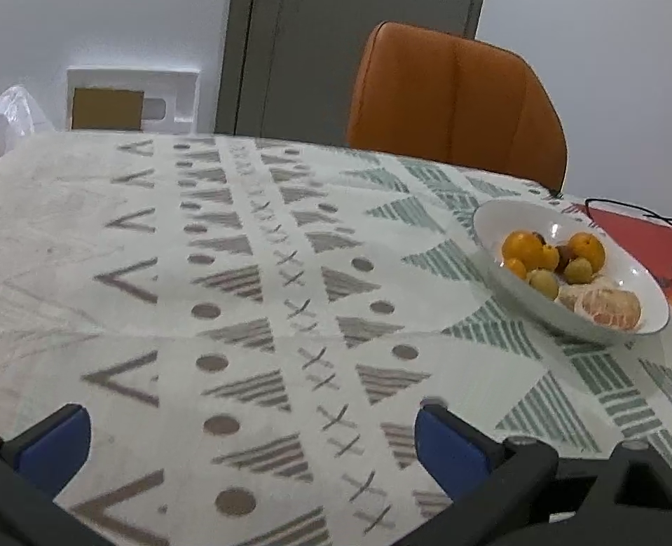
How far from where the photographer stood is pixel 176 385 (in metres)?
0.27

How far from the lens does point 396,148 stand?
2.781 feet

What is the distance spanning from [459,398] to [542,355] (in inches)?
3.84

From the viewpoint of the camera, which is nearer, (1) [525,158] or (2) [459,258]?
(2) [459,258]

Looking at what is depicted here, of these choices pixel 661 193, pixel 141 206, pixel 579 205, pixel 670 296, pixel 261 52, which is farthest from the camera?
pixel 261 52

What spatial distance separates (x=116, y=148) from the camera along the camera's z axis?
51.4cm

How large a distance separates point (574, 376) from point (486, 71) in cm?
73.8

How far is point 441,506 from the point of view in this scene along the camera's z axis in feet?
0.78

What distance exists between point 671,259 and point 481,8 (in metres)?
1.43

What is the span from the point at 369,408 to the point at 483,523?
0.22 metres

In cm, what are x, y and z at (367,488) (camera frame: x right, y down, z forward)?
(1.8, 10.5, 24.0)

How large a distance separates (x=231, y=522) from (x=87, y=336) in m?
0.14

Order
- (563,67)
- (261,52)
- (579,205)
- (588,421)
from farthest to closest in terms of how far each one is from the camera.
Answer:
(261,52)
(563,67)
(579,205)
(588,421)

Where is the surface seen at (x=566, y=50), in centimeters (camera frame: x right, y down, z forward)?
(69.2, -63.8, 131.8)

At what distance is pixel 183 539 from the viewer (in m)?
0.19

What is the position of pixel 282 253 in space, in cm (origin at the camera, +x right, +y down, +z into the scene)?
(-3.9, -1.5, 38.6)

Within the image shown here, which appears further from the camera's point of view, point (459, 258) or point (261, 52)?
point (261, 52)

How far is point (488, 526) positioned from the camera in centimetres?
7.0

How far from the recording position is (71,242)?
350mm

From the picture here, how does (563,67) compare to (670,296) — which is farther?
(563,67)

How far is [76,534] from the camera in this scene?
59mm

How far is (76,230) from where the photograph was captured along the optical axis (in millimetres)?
367

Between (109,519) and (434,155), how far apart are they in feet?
2.80
